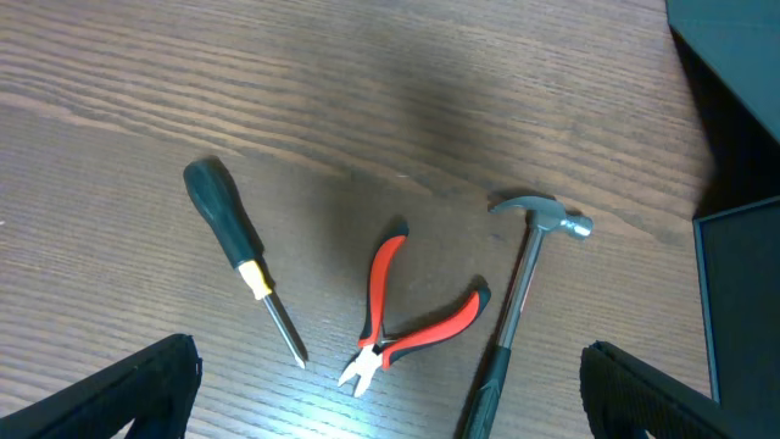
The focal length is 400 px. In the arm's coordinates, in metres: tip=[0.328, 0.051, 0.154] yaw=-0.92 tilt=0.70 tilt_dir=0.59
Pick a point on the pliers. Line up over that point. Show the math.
Pliers: at (380, 354)
Where the gripper would land: (377, 333)
Error right in the picture ~ 0.003 m
Error up in the picture ~ -0.012 m
Picture right, in the arm's axes = (cos(yaw), sin(yaw)) = (cos(-0.92), sin(-0.92)) = (0.606, -0.796)
Picture up, in the arm's axes = (-sin(yaw), cos(yaw)) = (0.796, 0.606)
Move = error right * picture right + error up * picture up = 0.003 * (0.606, -0.796) + (-0.012) * (0.796, 0.606) = (-0.008, -0.010) m
Goal = tip + move = (0.328, 0.051) + (-0.008, -0.010) = (0.320, 0.041) m
Distance to move = sqrt((-0.008)**2 + (-0.010)**2) = 0.013 m
Lined up already (within 0.02 m)? 0.013 < 0.02, so yes
